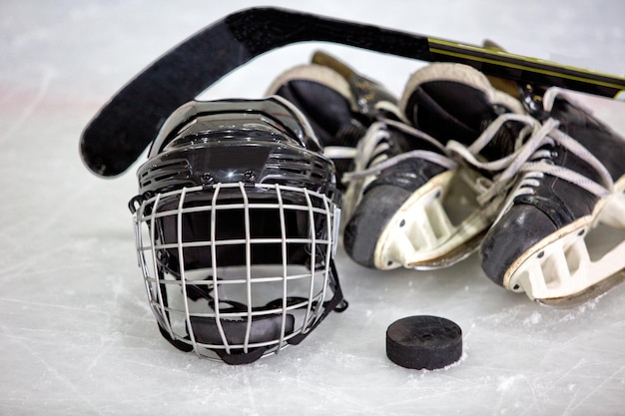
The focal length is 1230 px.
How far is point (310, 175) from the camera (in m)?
1.19
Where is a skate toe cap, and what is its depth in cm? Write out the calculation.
Position in the image: (512, 238)
Edges: (483, 269), (540, 210)
Size in pixels = sqrt((540 - 483)^2 + (269 - 210)^2) = 82 px
Physical size: about 8.3 cm
Distance from the camera = focal length * physical size / size in pixels = 1230 * 8.3 / 82 = 124.5 cm
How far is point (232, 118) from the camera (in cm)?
121.7
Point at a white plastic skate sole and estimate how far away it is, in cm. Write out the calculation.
Position in the image: (430, 229)
Edges: (374, 261), (474, 203)
Size in pixels = sqrt((474 - 374)^2 + (261 - 203)^2) = 116 px
Physical size: about 12.9 cm
Distance from the camera = focal length * physical size / size in pixels = 1230 * 12.9 / 116 = 136.8 cm
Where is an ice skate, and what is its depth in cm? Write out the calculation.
Position in the image: (367, 152)
Edges: (319, 52), (411, 265)
Size in pixels = sqrt((411 - 319)^2 + (265 - 52)^2) = 232 px
Physical size: about 28.0 cm
Distance from the camera = focal length * physical size / size in pixels = 1230 * 28.0 / 232 = 148.4 cm
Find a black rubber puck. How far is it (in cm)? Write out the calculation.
Position in the image: (423, 342)
Edges: (386, 342), (461, 342)
Size in pixels = 461 - 386 = 75 px
Physical size: about 7.2 cm
Distance from the camera = focal length * physical size / size in pixels = 1230 * 7.2 / 75 = 118.1 cm
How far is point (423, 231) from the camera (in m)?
1.36
